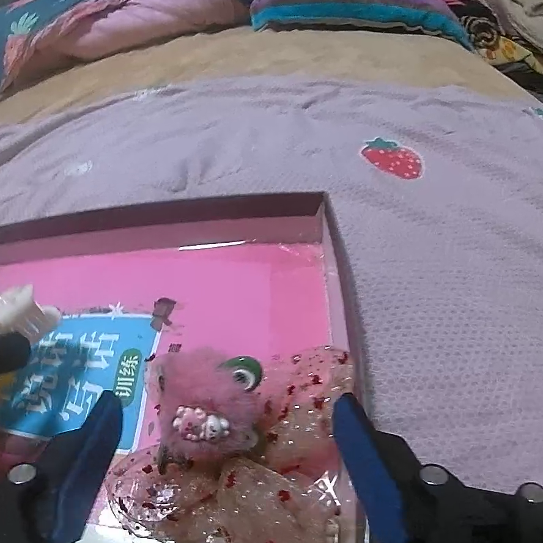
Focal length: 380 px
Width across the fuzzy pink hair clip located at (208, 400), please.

Approximately 3.5 centimetres

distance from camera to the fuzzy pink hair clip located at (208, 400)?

Approximately 12.1 centimetres

